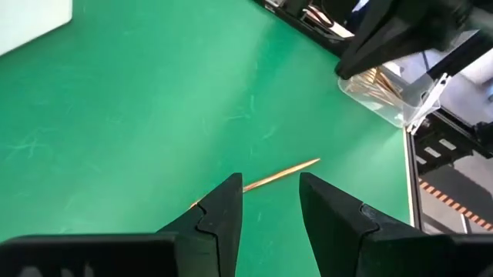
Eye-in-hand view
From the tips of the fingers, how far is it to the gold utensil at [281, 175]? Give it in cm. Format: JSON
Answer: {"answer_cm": 24.4}
